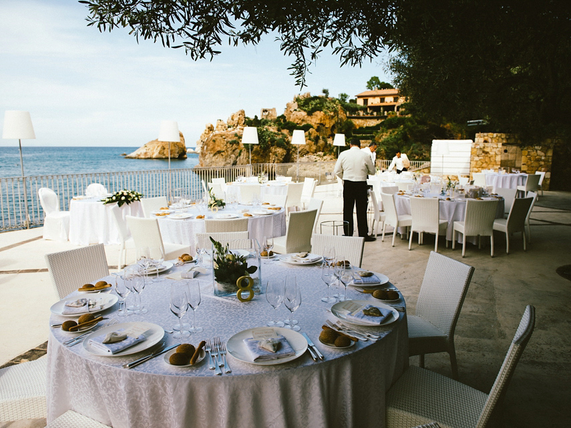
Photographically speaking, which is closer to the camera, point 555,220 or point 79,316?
point 79,316

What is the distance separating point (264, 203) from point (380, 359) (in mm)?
4363

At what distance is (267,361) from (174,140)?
7.26 metres

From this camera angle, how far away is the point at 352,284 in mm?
2337

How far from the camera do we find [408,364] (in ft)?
6.74

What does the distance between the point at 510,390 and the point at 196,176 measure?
400 inches

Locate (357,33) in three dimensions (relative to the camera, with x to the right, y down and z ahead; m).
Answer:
(0.45, -1.12, 2.32)

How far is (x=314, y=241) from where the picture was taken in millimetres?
3368

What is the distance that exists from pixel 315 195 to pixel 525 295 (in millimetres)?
9264

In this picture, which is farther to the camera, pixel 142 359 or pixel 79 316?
pixel 79 316

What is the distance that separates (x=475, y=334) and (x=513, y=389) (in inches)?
31.3

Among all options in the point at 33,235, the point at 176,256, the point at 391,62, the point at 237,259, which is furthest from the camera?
the point at 391,62

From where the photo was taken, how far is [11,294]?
4453mm

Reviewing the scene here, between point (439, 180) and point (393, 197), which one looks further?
point (439, 180)

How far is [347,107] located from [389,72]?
29.2m

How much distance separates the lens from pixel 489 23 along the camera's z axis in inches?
81.6

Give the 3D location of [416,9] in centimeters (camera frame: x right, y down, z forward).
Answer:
(63, -98, 179)

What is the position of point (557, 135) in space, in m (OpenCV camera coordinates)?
(9.34, -2.70, 12.66)

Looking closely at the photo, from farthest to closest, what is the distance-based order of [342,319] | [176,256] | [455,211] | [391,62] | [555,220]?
1. [391,62]
2. [555,220]
3. [455,211]
4. [176,256]
5. [342,319]

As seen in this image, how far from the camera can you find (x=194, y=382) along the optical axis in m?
1.39

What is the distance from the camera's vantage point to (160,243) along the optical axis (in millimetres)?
4378

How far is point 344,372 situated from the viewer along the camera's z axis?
5.01 ft

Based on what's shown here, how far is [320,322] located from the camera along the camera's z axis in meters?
1.86
